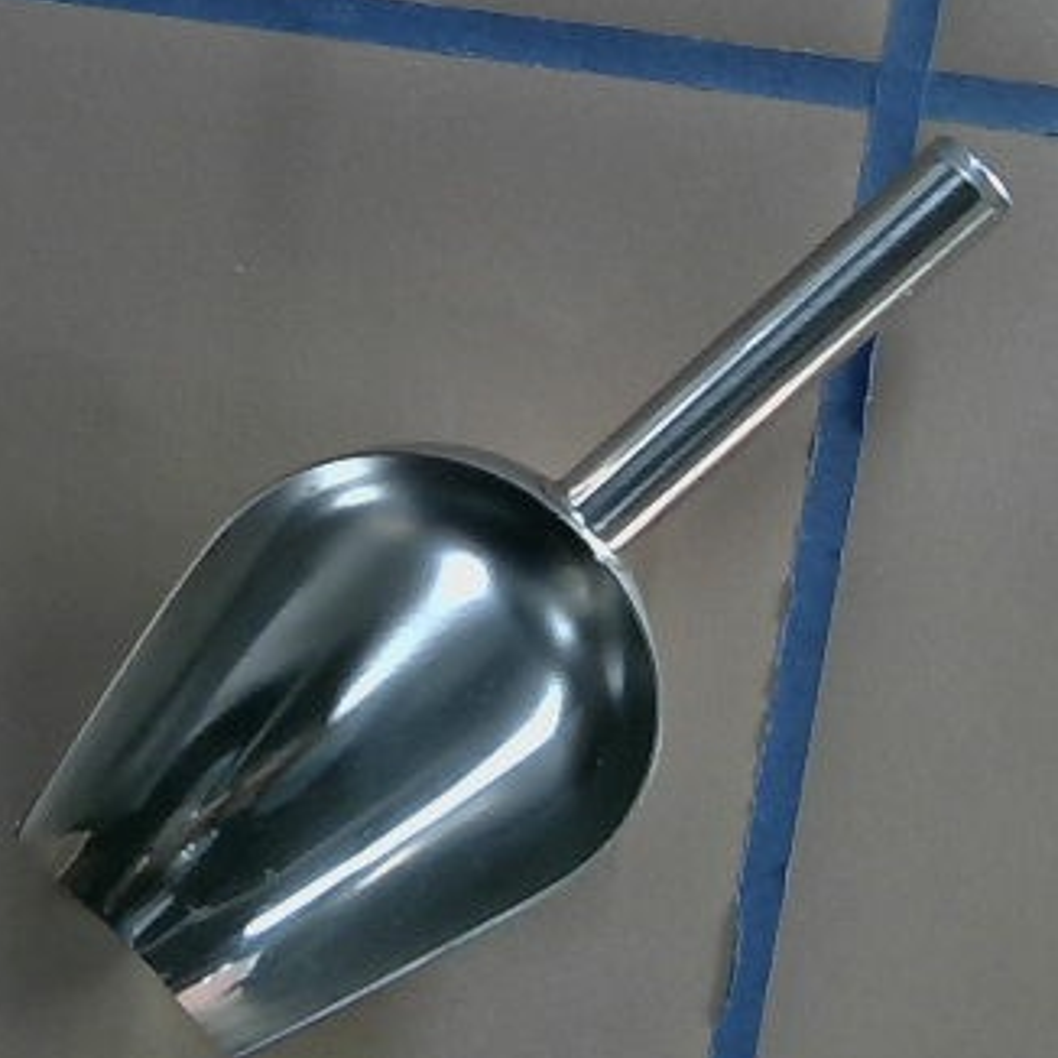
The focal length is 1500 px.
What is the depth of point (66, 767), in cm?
32.3
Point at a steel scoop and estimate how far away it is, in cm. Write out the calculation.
Pixel: (381, 718)
Opposite edges: (139, 953), (960, 149)
Span in the image = sqrt((960 - 139)**2 + (953 - 149)**2) = 1149 px
Physical span ~ 23.3 cm
Distance from the camera = focal length * physical span / span in the image = 1500 * 23.3 / 1149 = 30.4 cm
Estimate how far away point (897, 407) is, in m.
0.32
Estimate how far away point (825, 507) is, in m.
0.33
